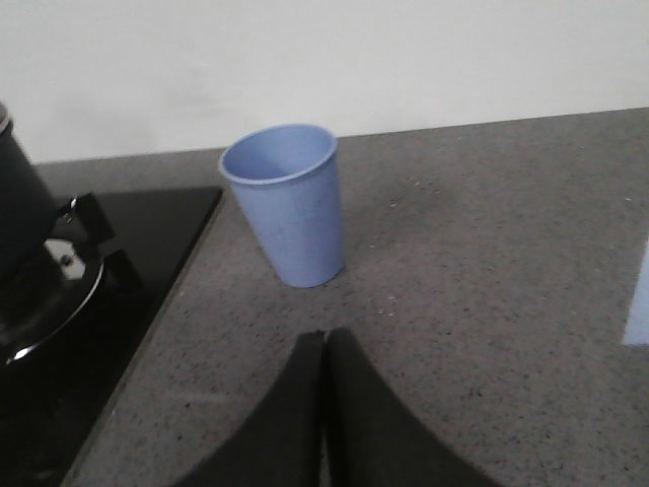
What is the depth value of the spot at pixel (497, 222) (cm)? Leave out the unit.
41.0
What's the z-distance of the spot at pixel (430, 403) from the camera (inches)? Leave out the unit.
11.4
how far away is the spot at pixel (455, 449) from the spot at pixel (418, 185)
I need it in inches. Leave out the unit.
10.4
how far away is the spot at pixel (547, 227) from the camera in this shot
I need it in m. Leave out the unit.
0.395
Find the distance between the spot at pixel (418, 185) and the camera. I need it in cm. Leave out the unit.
47.5
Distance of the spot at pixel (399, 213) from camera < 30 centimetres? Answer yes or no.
No
